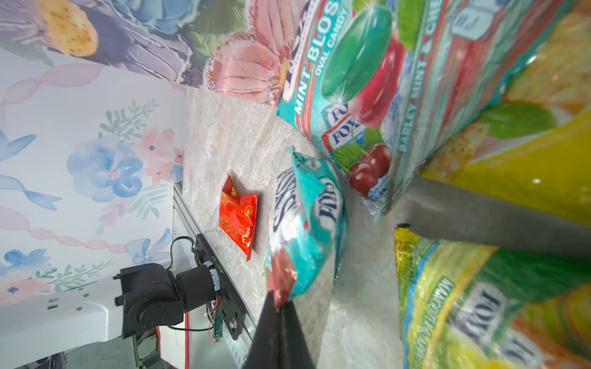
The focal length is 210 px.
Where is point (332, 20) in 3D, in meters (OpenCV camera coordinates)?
(0.033, -0.097, 0.131)

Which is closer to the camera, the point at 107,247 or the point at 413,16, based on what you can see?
the point at 413,16

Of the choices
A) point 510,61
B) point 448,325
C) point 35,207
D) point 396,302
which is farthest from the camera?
point 35,207

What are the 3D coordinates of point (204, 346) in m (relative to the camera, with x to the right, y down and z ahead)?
(-0.176, 0.354, 0.485)

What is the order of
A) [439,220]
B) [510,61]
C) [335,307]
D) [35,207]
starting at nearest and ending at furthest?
1. [510,61]
2. [439,220]
3. [335,307]
4. [35,207]

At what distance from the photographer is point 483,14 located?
0.249ft

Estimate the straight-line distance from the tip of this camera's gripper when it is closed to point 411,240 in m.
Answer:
0.082

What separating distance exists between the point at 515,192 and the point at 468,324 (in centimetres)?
5.8

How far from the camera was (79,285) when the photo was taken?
0.550 meters

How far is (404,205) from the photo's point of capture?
0.137m

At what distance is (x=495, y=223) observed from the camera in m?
0.106

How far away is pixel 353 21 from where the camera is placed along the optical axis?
0.396 feet

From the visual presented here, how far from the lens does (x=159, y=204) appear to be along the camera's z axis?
59.6cm

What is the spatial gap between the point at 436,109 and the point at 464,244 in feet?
0.207

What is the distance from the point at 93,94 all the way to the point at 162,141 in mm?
154

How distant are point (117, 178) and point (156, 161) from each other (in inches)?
3.63

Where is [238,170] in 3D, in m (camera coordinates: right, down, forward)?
(-0.062, -0.019, 0.305)

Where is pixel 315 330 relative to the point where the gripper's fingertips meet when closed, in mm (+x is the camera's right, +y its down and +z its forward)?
(13, -5, -26)

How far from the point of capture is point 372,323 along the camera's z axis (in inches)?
6.34

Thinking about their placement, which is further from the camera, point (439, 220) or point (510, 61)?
point (439, 220)

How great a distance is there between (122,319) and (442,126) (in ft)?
1.271

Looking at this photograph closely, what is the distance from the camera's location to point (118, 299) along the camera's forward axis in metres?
0.273

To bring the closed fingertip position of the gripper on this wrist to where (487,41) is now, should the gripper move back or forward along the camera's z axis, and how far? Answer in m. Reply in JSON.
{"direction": "back", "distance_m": 0.017}

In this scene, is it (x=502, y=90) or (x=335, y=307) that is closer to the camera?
(x=502, y=90)

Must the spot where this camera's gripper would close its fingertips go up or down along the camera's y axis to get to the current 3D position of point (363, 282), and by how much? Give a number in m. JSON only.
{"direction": "down", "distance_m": 0.022}

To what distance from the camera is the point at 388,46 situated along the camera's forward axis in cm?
10.9

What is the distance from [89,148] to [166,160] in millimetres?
154
